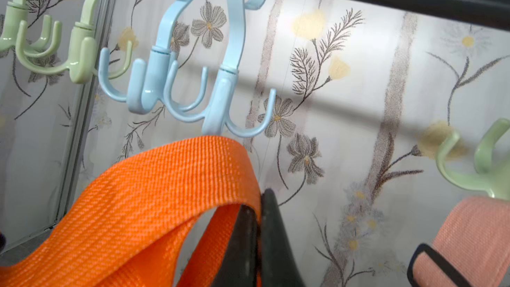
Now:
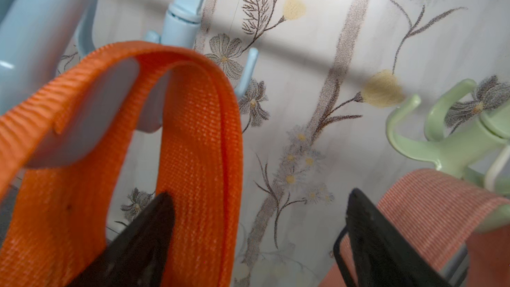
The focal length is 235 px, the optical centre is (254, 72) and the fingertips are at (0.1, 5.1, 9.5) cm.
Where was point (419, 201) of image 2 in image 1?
[474, 222]
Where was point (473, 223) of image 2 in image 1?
out of view
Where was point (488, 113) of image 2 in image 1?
out of view
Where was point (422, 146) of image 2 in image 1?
[474, 178]
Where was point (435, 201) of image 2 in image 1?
[487, 219]
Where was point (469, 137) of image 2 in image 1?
out of view
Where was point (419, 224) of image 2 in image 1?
[476, 239]
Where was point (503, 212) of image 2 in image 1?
out of view
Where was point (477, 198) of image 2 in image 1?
out of view
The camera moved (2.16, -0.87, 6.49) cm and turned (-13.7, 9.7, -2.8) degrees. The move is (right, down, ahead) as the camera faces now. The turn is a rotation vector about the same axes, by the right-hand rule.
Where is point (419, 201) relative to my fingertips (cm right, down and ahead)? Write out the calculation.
In image 1: (474, 222)
Lens distortion: small
With the camera's turn undone = (474, 222) rotated by (13.7, -9.7, 2.8) degrees = (387, 147)
Disparity in y = 147 − 201 = -54 px
Pixels from centre = 147 − 72 = 75 px
Depth = (focal length × move down − pixels from centre × move ahead) ÷ disparity = (235 × (-0.87) − 75 × 6.49) ÷ (-54) = (-204.45 − 486.75) ÷ (-54) = -691.2 ÷ (-54) = 12.8 cm
Right of the camera ≈ 8.9 cm
Down from the camera ≈ 6.5 cm
From the fingertips = (right, down, depth) − fingertips = (8.9, 6.5, 12.8) − (0.1, 5.1, 9.5) = (8.8, 1.4, 3.3) cm
Between the fingers? no
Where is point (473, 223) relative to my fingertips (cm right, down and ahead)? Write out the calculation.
In image 1: out of view, so can't triangulate
Estimated depth ≈ 10.0 cm
Right of the camera ≈ 9.3 cm
Down from the camera ≈ 6.0 cm
From the fingertips = (right, down, depth) − fingertips = (9.3, 6.0, 10.0) − (0.1, 5.1, 9.5) = (9.2, 0.9, 0.5) cm
Between the fingers? no
